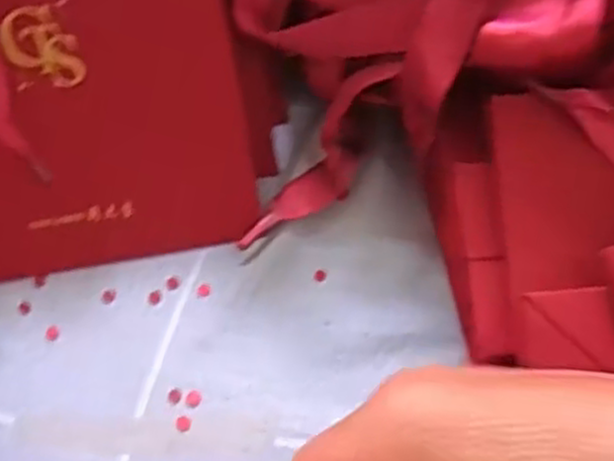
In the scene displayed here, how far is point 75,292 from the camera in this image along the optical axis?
0.318 meters

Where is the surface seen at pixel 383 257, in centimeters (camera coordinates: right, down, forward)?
(3.1, 1.1, 31.4)

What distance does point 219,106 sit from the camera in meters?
0.311

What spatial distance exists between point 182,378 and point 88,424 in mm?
38

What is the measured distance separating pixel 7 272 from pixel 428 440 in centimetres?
21.3

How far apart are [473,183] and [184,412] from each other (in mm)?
135

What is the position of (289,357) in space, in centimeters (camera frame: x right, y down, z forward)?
(-0.7, 4.9, 29.9)

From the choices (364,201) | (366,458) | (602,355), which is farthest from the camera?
(364,201)

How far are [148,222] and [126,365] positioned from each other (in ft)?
0.194

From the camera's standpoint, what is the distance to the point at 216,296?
1.024 ft

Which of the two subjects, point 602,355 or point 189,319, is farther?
point 189,319

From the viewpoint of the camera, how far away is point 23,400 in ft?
0.983

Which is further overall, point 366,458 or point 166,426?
point 166,426

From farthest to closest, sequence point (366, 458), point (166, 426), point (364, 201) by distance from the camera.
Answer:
point (364, 201) > point (166, 426) > point (366, 458)

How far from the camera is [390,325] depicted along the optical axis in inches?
11.86

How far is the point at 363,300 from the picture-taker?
1.007 feet

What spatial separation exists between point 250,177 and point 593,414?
19.2 cm

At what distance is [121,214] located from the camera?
0.319 metres

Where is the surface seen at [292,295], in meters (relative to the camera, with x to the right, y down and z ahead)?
(-0.006, 0.026, 0.310)

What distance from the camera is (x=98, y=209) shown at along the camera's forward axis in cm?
31.6

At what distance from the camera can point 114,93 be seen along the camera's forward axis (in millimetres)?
306

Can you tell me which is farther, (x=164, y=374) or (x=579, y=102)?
(x=164, y=374)
